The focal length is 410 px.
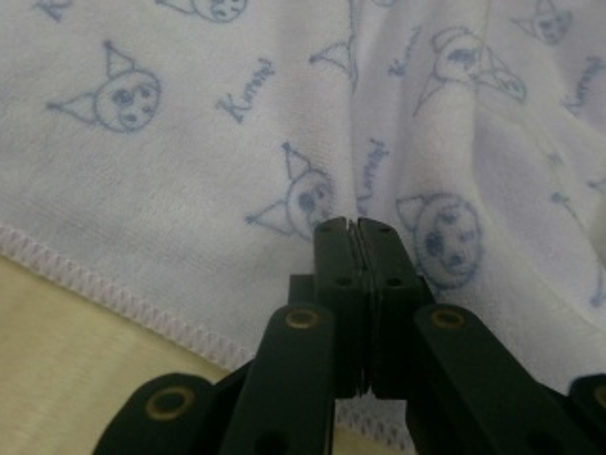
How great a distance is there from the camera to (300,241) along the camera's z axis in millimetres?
126

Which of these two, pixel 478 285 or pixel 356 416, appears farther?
pixel 478 285

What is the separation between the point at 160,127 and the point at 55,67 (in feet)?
0.12

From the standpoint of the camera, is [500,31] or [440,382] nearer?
[440,382]

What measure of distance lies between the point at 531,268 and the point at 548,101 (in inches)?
4.20

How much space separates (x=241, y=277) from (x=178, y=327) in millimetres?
21

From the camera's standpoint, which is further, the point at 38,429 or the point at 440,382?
the point at 38,429

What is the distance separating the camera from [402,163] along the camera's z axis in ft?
0.47

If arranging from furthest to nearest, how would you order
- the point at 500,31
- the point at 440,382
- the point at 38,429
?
1. the point at 500,31
2. the point at 38,429
3. the point at 440,382

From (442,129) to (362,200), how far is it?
3.5cm

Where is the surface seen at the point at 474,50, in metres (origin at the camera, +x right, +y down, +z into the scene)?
(0.065, -0.067, 0.152)

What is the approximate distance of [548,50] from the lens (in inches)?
7.80

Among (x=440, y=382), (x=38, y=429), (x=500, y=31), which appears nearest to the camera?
(x=440, y=382)

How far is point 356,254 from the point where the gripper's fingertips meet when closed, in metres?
0.01

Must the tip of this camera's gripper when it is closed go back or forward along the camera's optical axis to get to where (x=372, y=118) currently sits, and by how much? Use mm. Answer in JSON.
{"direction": "forward", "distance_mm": 48}

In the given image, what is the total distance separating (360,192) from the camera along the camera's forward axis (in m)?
0.14

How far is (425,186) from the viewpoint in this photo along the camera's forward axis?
0.13 metres

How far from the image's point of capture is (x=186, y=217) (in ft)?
0.39

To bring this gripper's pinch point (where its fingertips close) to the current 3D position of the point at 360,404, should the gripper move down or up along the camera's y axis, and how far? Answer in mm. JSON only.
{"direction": "down", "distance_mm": 35}

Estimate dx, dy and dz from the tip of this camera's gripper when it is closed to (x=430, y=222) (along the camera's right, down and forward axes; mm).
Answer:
(28, -9, 16)

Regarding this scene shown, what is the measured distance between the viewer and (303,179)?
132 millimetres

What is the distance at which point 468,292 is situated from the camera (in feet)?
0.39

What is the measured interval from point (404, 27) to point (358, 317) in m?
0.14

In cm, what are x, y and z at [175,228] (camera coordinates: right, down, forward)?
(-3.6, 0.0, 11.7)

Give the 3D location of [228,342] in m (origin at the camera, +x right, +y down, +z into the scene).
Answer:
(-0.019, 0.030, 0.106)

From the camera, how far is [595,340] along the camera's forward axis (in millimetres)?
116

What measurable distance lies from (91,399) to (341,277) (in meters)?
0.09
